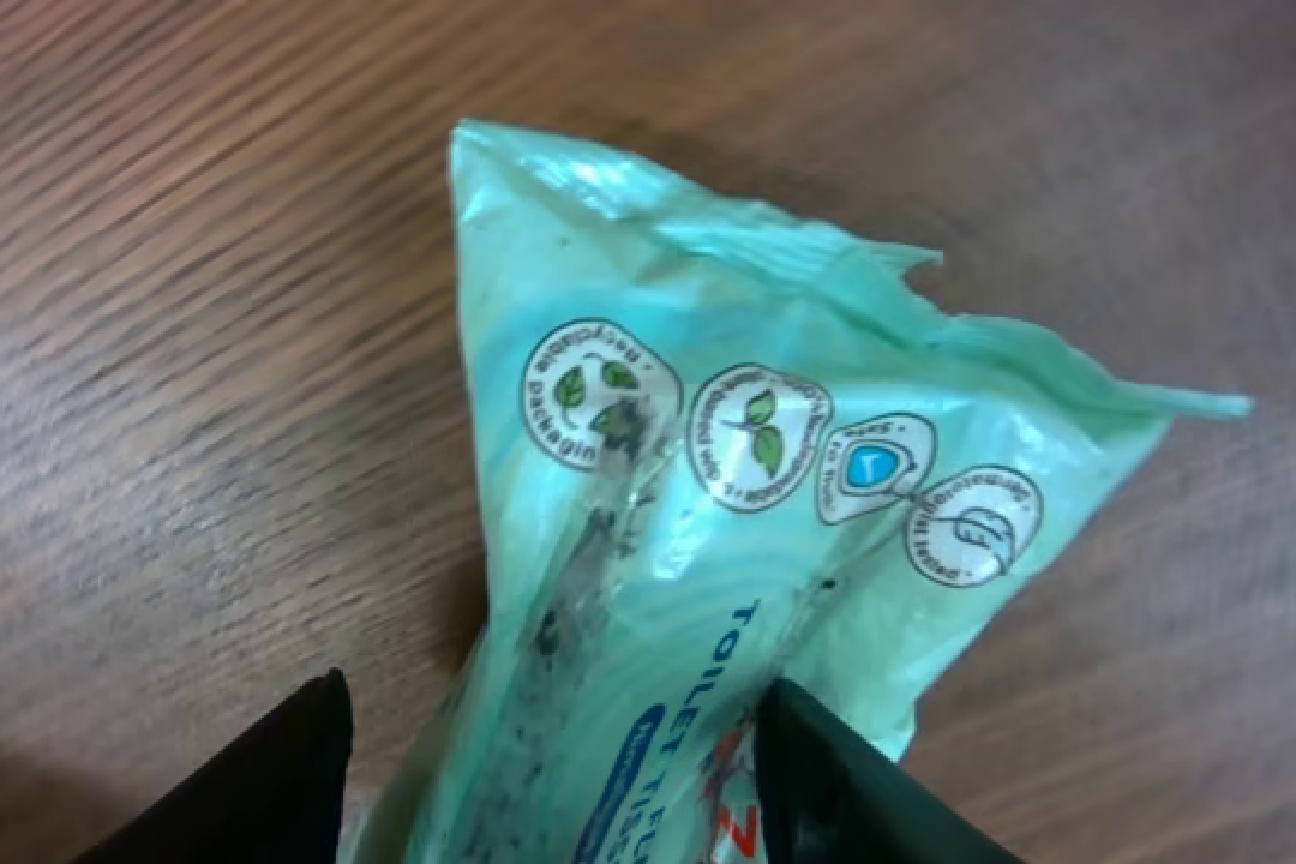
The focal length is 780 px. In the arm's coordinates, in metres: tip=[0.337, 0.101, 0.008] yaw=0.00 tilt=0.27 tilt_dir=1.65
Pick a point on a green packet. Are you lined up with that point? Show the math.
Green packet: pixel (795, 457)
Where the gripper would land: (550, 715)
Offset right in the picture: about 0.025 m
Offset up in the picture: about 0.034 m
Picture right, in the arm's axes = (cos(yaw), sin(yaw)) = (cos(0.00), sin(0.00)) = (1.000, 0.000)
Picture up, in the arm's axes = (-sin(yaw), cos(yaw)) = (0.000, 1.000)
Move = offset right * picture right + offset up * picture up = 0.025 * (1.000, 0.000) + 0.034 * (0.000, 1.000) = (0.025, 0.034) m
Goal = tip + move = (0.337, 0.101) + (0.025, 0.034) = (0.362, 0.135) m
Length of the move = sqrt(0.025^2 + 0.034^2) = 0.042 m
Lined up (within 0.02 m)? 0.042 >= 0.02, so no
